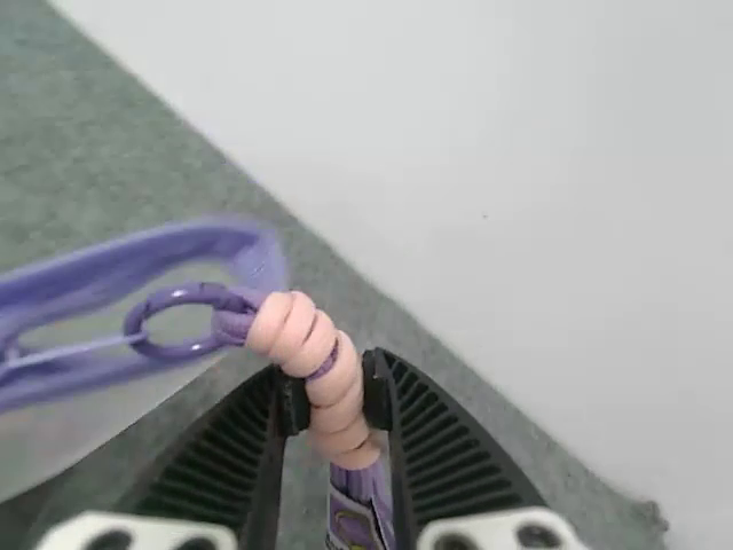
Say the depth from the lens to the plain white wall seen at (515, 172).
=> 40.1 centimetres.
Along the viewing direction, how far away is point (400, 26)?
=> 36.2 centimetres.
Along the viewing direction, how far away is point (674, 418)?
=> 51.1 centimetres.
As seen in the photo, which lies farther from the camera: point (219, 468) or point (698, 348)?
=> Point (698, 348).
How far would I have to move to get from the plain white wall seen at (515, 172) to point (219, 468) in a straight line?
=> 35.9 centimetres.
